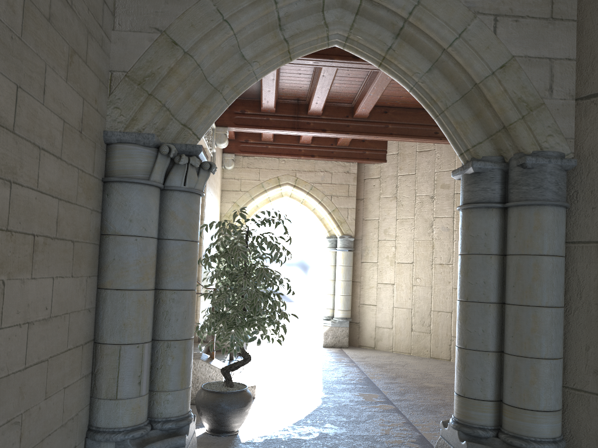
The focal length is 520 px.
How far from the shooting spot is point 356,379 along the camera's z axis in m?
5.72

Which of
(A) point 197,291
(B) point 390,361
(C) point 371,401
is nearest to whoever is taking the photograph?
(C) point 371,401

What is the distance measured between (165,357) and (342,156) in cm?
619

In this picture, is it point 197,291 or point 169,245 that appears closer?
point 169,245

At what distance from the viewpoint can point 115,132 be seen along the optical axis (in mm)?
2226

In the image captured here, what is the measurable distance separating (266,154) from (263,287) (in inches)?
175

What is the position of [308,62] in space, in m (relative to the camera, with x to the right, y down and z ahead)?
(0.08, -1.57, 4.36)

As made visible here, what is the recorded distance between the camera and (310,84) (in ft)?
19.5

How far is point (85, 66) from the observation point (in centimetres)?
197

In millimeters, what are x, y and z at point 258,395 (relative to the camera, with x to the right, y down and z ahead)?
(-376, 1368, 4786)

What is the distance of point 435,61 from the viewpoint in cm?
250

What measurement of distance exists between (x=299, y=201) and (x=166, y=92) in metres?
6.05

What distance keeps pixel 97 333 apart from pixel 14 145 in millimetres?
998

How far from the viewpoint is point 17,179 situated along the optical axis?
1479mm

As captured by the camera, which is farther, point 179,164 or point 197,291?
point 197,291

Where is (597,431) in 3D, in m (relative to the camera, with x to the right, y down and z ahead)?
(1.33, 0.82, 2.29)

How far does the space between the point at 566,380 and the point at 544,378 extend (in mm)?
203

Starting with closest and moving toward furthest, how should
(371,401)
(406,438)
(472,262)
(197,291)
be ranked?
(472,262) < (406,438) < (371,401) < (197,291)

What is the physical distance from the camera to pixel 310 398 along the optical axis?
479cm

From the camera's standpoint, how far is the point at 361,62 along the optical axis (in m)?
4.32

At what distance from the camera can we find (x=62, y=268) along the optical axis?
72.6 inches

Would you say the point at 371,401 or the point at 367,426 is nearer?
the point at 367,426

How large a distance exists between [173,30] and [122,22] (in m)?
0.22
